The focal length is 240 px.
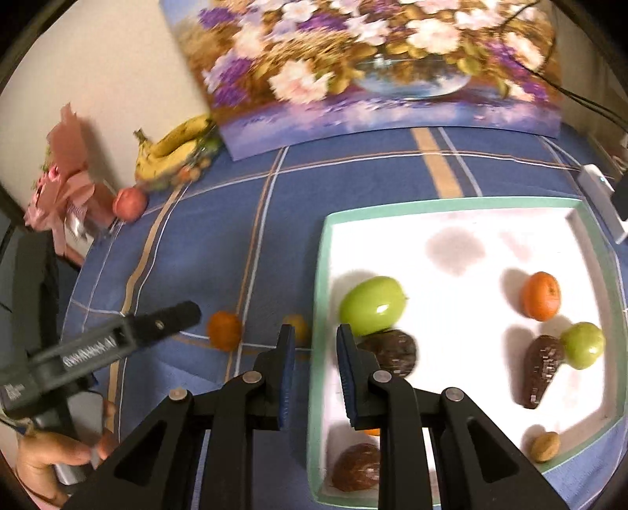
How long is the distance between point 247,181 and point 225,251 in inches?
4.69

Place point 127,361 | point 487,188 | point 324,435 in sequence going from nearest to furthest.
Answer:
point 324,435 < point 487,188 < point 127,361

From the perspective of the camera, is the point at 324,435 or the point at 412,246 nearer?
the point at 324,435

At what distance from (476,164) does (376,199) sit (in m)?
0.140

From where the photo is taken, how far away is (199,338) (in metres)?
0.225

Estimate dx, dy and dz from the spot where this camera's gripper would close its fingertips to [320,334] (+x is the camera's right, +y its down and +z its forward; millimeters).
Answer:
(5, 10, 37)

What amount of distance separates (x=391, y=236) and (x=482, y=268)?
0.290 ft

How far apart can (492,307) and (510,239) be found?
0.073m

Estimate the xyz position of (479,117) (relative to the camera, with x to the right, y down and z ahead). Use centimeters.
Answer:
(24.5, -22.3, 23.6)

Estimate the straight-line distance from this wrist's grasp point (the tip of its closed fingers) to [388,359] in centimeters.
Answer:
5.1

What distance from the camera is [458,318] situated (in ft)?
0.520

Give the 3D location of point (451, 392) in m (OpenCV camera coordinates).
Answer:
(0.047, 0.041, 0.063)

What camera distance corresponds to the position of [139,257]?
335 millimetres

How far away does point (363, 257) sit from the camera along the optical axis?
208mm

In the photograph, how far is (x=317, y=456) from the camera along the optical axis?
12.7cm

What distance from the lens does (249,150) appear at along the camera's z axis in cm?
35.2

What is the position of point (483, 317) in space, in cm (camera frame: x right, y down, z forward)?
(13.3, 3.8, 15.1)

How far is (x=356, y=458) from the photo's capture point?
0.116 m

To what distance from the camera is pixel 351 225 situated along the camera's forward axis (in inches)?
8.37

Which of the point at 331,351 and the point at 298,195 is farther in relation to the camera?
the point at 298,195

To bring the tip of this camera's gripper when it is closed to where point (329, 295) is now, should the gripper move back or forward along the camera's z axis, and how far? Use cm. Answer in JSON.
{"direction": "forward", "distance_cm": 6.8}

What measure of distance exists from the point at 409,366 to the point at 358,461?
0.234 ft

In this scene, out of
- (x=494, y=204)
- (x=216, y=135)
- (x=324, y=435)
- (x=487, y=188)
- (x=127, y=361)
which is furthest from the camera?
(x=216, y=135)

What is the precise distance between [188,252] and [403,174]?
0.926ft

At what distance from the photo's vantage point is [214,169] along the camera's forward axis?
0.382 m

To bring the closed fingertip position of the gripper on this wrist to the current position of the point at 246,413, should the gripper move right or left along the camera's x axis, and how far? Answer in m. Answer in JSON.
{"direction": "left", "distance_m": 0.021}

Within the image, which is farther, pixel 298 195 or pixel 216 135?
pixel 216 135
